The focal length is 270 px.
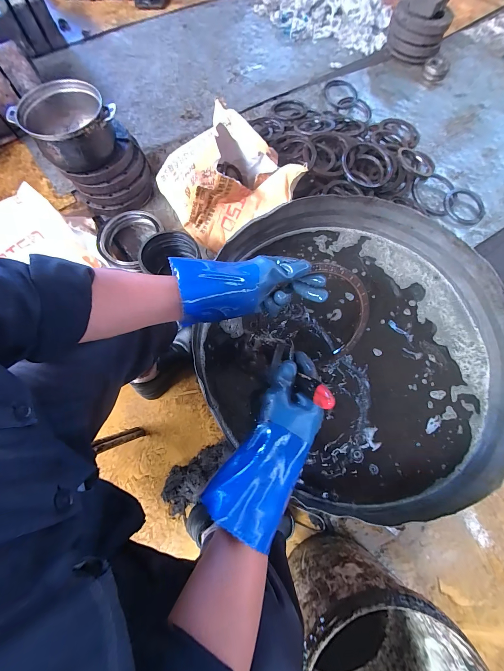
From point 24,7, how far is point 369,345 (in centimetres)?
170.2

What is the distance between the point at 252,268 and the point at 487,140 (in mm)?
1247

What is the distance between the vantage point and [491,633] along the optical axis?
60.0cm

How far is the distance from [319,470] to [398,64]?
1.554m

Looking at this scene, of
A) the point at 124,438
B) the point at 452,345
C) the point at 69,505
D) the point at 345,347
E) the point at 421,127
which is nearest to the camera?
the point at 69,505

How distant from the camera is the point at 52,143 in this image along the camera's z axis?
67.1cm

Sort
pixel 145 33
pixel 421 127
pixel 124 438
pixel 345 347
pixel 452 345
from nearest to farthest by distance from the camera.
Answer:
pixel 345 347, pixel 452 345, pixel 124 438, pixel 421 127, pixel 145 33

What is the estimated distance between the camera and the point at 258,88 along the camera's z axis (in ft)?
3.532

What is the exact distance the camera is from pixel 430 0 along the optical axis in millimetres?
929

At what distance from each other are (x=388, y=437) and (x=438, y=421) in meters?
0.094

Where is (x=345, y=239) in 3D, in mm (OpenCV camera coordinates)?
(200, -204, 581)

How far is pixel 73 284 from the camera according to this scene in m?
0.292

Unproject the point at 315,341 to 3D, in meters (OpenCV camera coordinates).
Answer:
(0.122, 0.012, 0.519)

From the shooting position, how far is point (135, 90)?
1064mm

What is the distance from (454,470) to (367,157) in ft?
2.971

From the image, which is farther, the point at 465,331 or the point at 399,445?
the point at 465,331

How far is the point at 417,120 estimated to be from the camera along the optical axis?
103.9 centimetres

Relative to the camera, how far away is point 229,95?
106.5 cm

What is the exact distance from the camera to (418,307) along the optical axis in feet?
1.776

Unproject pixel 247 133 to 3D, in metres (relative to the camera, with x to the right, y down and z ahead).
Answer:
(-0.010, -0.561, 0.758)

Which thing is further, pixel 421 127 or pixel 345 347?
pixel 421 127

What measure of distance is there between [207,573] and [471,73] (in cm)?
175.3
